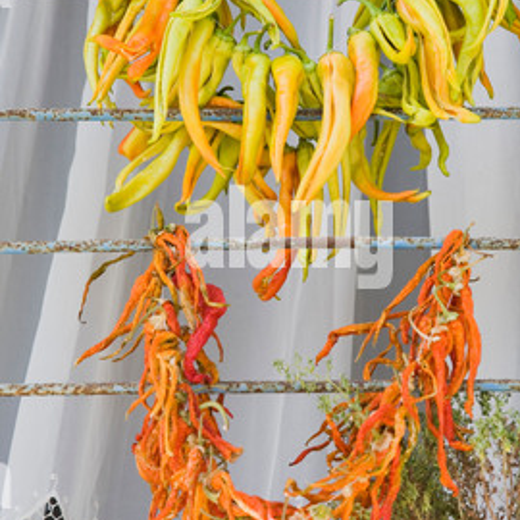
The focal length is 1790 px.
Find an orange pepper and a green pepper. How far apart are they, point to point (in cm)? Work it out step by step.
Orange pepper: at (286, 232), depth ≈ 168.0 cm
Green pepper: at (172, 58), depth ≈ 166.8 cm
Difference in the image plane ≈ 19.3 cm
Depth difference = 168.0 − 166.8 = 1.2 cm
Total distance = √(difference in the image plane² + depth difference²) = √(19.3² + 1.2²) = 19.3 cm
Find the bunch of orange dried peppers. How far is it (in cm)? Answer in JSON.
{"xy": [318, 511], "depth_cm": 156.8}
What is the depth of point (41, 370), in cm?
198.5
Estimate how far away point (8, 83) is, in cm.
205.1
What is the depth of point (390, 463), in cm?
157.1
